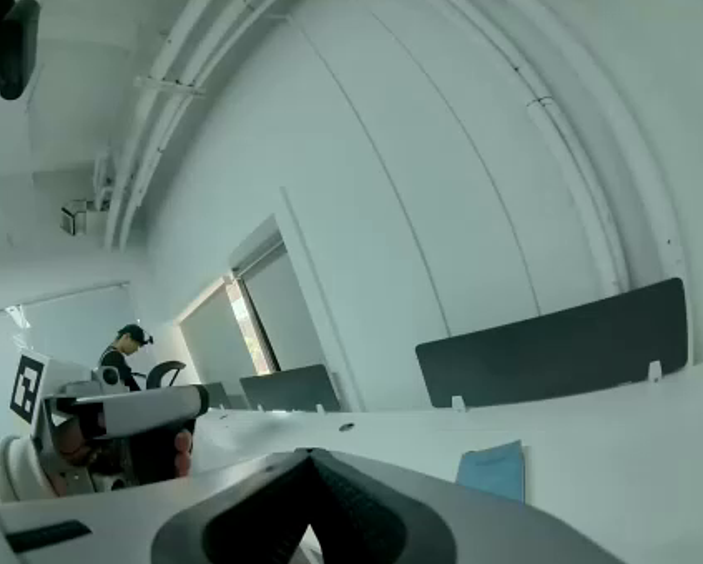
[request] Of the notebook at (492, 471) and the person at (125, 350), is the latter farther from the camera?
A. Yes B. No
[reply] A.
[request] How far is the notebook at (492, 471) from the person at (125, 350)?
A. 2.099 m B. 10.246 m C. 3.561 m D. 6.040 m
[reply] A.
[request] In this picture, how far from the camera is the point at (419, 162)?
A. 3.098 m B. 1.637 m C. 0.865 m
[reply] C.
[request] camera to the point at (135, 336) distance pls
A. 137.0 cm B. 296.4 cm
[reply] A.
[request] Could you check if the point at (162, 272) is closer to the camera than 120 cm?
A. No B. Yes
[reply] A.
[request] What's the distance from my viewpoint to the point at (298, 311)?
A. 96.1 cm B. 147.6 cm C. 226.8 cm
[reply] B.
